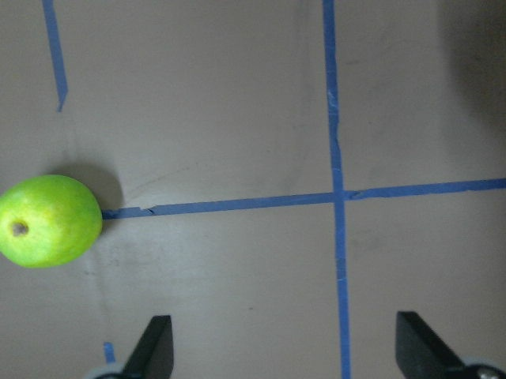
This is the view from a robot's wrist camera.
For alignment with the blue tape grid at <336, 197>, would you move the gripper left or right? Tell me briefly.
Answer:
It's right for the blue tape grid at <336, 197>.
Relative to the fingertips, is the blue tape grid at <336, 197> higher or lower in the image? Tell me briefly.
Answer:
The blue tape grid at <336, 197> is higher in the image.
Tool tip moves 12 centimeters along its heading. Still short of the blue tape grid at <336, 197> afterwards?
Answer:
yes
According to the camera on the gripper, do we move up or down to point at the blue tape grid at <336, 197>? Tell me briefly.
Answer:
Head up to aim at the blue tape grid at <336, 197>.
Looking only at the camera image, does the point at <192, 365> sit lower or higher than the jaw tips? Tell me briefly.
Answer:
In the camera image, the point at <192, 365> appears lower than the jaw tips.
